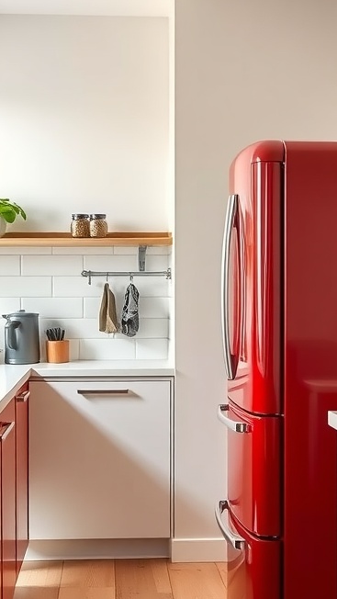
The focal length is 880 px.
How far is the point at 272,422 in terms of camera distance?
2767 mm

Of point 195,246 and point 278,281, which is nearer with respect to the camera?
point 278,281

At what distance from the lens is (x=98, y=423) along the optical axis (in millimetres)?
3938

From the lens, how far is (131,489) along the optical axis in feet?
13.0

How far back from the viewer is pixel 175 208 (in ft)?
13.0

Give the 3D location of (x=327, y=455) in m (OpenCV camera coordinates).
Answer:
(0.50, 0.49, 2.76)

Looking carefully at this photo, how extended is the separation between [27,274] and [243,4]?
167 cm

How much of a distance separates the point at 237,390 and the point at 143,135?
180 centimetres

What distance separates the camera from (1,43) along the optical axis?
4.36m

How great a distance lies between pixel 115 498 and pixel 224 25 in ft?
7.20

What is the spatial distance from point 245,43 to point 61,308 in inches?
61.3

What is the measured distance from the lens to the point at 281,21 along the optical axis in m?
3.98

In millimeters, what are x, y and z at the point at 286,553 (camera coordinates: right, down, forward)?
(369, 795, 2764)

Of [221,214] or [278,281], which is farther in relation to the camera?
[221,214]

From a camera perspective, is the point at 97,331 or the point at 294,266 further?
the point at 97,331

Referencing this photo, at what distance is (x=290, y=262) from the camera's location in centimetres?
274

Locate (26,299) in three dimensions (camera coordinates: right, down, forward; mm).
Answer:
(-708, 2, 4396)

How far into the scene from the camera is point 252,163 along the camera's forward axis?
2791mm

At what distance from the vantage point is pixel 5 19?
14.3 feet

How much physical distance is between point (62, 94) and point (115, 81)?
0.27m

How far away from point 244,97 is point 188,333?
1.10m
